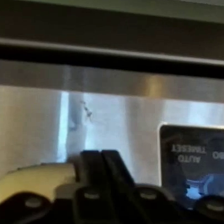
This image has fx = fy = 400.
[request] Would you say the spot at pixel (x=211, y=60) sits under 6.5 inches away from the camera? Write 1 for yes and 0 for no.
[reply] 0
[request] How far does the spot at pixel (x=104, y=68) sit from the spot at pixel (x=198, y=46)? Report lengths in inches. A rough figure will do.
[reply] 2
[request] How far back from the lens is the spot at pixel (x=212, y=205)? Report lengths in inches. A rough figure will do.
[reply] 5
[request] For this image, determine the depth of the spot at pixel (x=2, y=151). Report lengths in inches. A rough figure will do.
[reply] 7
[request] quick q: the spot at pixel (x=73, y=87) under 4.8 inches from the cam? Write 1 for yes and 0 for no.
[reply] 0
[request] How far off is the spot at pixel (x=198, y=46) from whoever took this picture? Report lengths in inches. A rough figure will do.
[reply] 9
